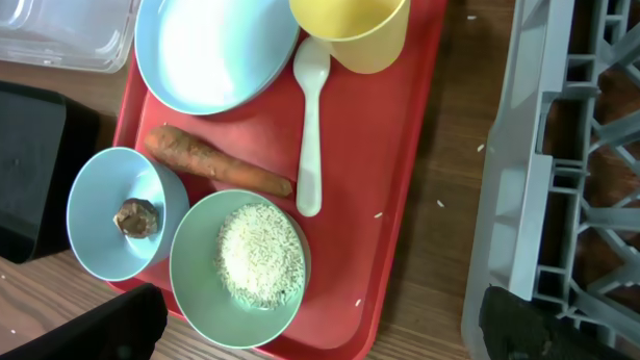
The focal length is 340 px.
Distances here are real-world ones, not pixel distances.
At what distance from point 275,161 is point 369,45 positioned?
0.436 ft

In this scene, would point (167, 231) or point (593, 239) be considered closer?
point (593, 239)

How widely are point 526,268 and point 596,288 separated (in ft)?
0.364

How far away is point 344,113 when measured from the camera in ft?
0.932

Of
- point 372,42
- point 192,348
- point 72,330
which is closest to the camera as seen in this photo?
point 72,330

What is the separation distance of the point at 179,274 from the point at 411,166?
20.4cm

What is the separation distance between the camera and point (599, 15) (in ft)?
0.714

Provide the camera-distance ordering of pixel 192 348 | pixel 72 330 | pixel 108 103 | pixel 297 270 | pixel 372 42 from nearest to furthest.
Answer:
pixel 72 330 < pixel 372 42 < pixel 297 270 < pixel 192 348 < pixel 108 103

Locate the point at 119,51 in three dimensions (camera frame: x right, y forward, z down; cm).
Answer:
(-22.2, 36.9, -14.2)

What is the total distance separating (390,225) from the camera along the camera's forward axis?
25.5 centimetres

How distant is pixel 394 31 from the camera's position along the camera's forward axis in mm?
218

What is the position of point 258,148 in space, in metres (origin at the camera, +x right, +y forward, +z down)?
(-0.056, 0.308, -0.029)

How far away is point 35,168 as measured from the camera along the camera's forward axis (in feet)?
1.317

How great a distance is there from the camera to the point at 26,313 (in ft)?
1.295

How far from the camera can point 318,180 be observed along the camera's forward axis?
0.282 m

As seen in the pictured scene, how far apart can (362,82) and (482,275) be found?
17.1 centimetres

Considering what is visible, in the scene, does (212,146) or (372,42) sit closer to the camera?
(372,42)

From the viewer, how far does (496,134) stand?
0.220 meters

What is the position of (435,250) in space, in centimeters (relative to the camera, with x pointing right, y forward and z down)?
(8.8, 25.7, 5.3)

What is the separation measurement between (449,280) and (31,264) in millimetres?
464

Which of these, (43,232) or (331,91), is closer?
(331,91)

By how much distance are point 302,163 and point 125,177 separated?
7.40 inches

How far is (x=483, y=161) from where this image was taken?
0.822ft
